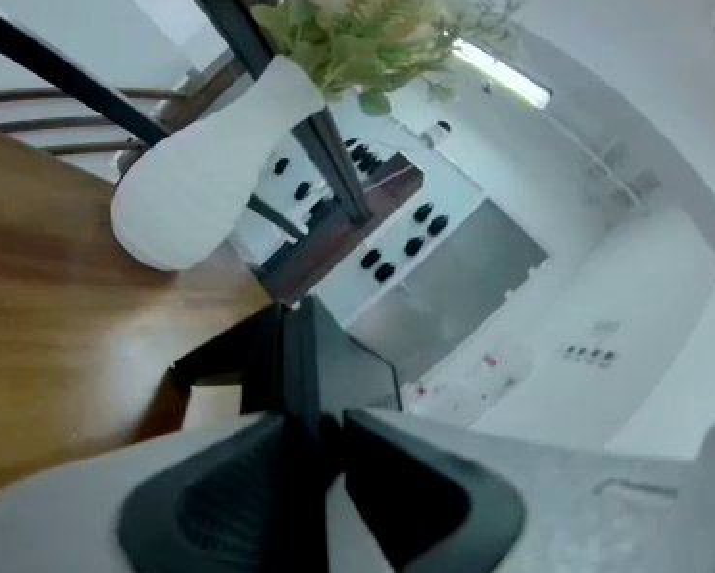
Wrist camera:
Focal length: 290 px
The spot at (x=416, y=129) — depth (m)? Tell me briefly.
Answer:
The depth of the spot at (x=416, y=129) is 3.224 m.
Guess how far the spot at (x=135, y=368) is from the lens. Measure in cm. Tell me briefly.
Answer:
The camera sees the spot at (x=135, y=368) at a depth of 13.8 cm.
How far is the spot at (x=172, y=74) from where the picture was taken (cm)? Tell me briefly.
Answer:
The spot at (x=172, y=74) has a depth from the camera of 136.7 cm.
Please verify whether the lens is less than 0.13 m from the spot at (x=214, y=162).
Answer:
No.
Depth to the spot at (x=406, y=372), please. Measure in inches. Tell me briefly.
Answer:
The spot at (x=406, y=372) has a depth from the camera of 119.5 in.
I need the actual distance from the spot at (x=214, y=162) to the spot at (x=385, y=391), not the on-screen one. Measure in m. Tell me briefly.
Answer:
The distance separating the spot at (x=214, y=162) and the spot at (x=385, y=391) is roughly 0.213 m.
